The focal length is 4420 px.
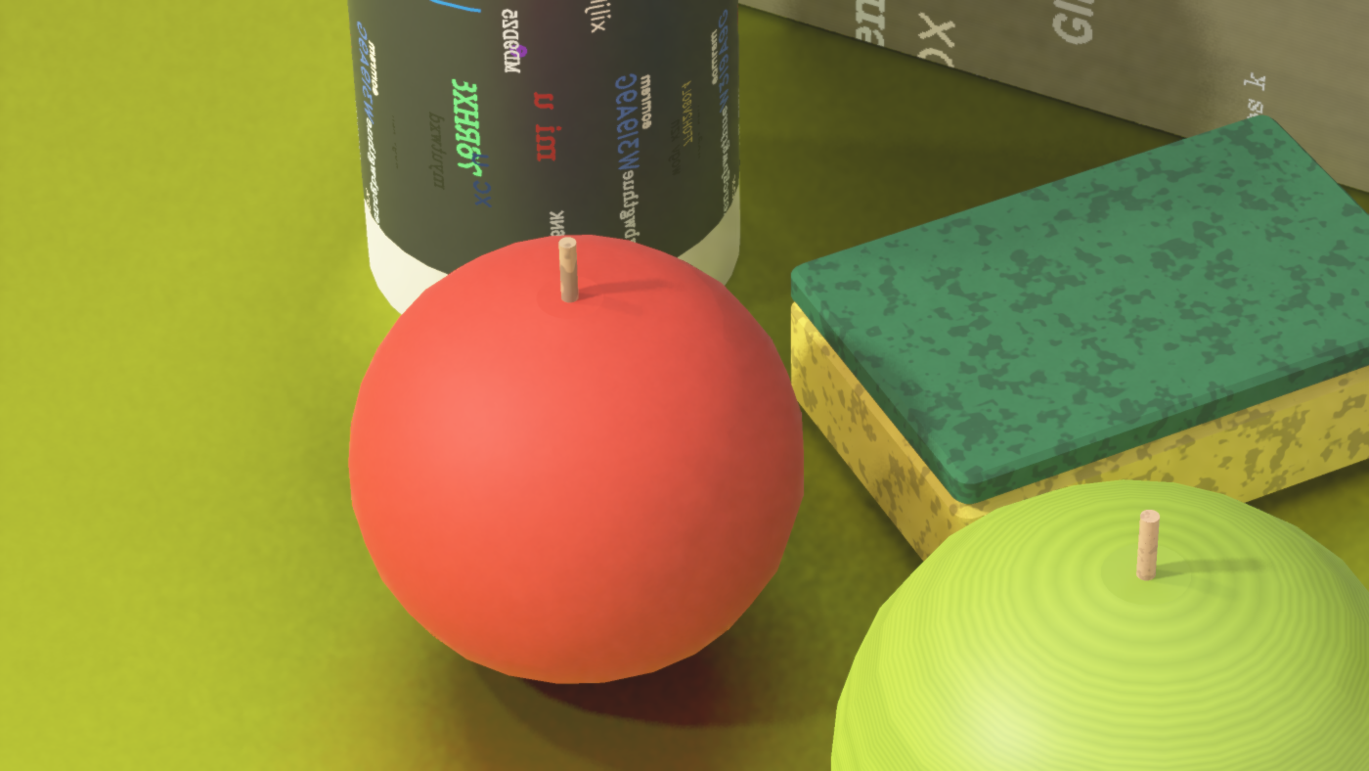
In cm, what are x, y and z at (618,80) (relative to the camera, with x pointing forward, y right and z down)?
(69.3, -1.0, -4.8)

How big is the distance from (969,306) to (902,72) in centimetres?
10.2

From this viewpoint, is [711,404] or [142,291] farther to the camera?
[142,291]

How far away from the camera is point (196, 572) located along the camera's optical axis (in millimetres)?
690

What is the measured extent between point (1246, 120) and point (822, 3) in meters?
0.10

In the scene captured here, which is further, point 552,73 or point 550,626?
point 552,73

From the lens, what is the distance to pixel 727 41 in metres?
0.71

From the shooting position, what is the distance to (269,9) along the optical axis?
80.4 centimetres

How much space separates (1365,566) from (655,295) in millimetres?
125

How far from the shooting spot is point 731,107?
0.72m

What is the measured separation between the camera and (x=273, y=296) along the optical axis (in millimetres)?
741

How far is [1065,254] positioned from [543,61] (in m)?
0.09

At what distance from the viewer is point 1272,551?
584 mm

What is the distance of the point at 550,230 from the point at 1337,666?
18.3 centimetres

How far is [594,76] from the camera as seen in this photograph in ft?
2.27

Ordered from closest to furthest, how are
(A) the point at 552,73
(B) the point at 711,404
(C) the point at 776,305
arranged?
(B) the point at 711,404
(A) the point at 552,73
(C) the point at 776,305

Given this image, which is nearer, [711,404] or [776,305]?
[711,404]

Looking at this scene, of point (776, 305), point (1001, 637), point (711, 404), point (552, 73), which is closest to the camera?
point (1001, 637)

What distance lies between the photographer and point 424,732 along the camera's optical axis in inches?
26.09

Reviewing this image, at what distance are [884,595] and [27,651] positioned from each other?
13.2cm

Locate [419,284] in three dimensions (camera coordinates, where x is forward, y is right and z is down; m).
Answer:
(0.728, -0.044, -0.017)

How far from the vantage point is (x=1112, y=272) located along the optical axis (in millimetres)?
699

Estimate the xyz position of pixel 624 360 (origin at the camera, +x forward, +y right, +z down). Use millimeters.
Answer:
(633, -9, -4)
